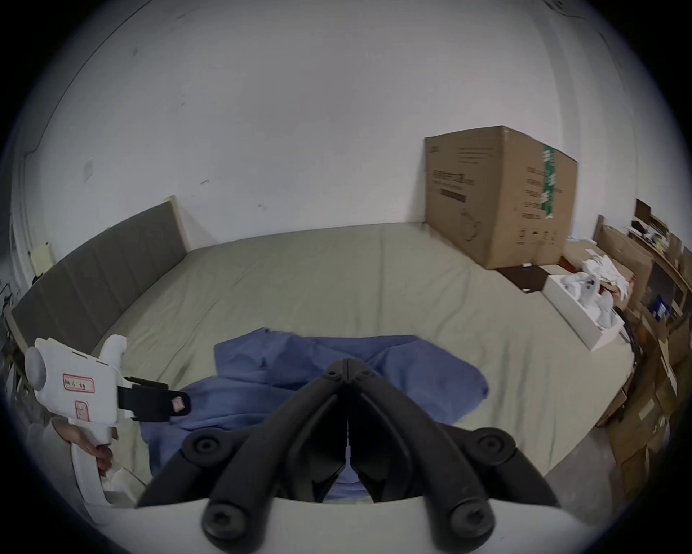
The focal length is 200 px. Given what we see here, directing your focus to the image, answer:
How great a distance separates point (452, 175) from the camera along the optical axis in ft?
2.44

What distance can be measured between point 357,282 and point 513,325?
443 millimetres

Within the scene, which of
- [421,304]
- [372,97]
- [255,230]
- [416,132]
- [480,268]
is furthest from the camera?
[255,230]

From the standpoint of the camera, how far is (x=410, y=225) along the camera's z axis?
105.4cm

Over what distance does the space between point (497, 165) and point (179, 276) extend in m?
1.34

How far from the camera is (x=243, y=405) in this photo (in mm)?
256

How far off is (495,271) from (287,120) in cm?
114.8

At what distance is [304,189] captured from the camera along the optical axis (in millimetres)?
1003

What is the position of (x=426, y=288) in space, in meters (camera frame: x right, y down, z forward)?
(0.227, 0.029, 0.546)

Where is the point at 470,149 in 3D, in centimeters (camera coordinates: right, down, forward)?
(46.4, -47.7, 57.2)

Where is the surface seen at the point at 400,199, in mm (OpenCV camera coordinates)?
(305, -437, 1065)

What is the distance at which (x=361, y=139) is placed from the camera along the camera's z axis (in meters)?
0.89

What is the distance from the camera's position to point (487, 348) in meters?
0.34

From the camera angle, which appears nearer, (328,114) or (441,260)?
(441,260)

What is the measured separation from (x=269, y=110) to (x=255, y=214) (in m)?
0.58

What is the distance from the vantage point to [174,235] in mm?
923

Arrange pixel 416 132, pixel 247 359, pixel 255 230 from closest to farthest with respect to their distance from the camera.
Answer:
pixel 247 359 → pixel 416 132 → pixel 255 230

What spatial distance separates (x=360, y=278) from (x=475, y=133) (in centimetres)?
67.2

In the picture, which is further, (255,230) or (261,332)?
(255,230)

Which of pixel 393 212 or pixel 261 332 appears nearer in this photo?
pixel 261 332

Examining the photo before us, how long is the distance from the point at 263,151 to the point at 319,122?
0.32 m

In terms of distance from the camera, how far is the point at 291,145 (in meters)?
0.88

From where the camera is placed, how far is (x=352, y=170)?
3.180ft
